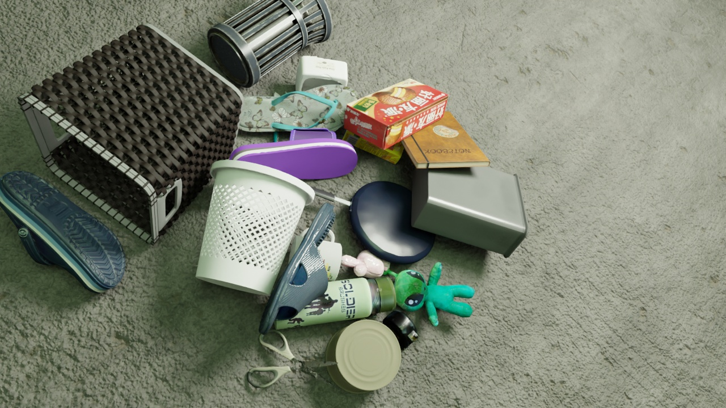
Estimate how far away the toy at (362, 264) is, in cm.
103.7
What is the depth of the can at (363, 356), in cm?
96.4
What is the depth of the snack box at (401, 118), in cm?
114.0
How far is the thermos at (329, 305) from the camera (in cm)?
97.9
